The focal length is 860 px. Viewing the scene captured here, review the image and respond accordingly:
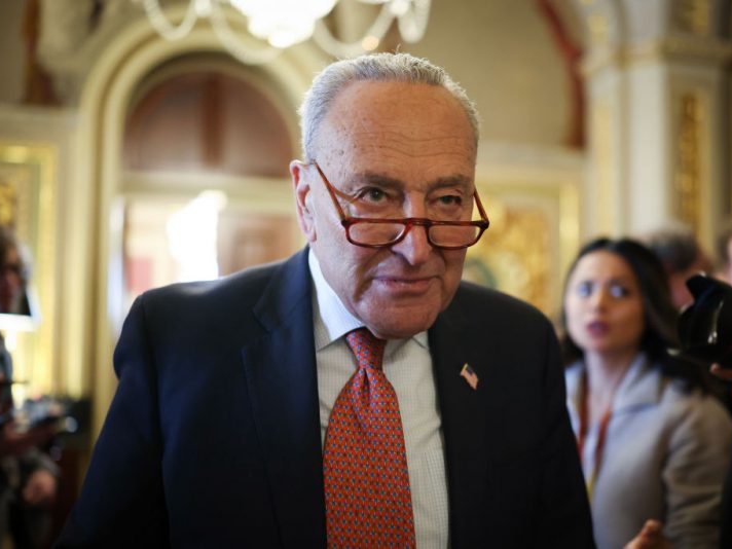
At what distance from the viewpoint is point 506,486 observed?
4.72 ft

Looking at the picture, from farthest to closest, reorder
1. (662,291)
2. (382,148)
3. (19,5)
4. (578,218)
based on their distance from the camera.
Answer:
(578,218)
(19,5)
(662,291)
(382,148)

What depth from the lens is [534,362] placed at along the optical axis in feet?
5.16

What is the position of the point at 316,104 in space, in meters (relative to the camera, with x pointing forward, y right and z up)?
(1.37, -0.08, 0.27)

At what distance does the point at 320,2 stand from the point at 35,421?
2673mm

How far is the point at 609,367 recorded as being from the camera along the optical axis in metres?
2.47

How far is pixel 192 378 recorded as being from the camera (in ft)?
4.56

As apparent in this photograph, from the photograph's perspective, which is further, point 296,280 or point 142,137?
point 142,137

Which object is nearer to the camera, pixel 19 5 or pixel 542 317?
pixel 542 317

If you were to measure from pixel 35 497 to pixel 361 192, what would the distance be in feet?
7.55

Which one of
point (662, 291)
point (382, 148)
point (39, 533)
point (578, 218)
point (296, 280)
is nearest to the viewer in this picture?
point (382, 148)

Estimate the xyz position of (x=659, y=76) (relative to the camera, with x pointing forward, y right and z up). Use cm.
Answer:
(596, 204, 138)

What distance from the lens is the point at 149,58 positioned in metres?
5.61

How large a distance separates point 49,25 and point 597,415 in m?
4.42

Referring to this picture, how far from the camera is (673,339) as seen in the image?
2344 millimetres

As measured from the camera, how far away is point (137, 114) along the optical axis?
591 cm

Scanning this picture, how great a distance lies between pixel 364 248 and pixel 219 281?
0.38 meters

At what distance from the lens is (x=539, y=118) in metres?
6.32

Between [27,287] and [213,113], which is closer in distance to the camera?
[27,287]

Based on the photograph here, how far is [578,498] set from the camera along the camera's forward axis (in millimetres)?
1512

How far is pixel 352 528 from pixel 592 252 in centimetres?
142

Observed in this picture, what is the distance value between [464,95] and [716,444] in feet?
4.24

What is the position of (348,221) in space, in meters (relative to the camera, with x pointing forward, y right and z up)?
(1.26, -0.03, 0.08)
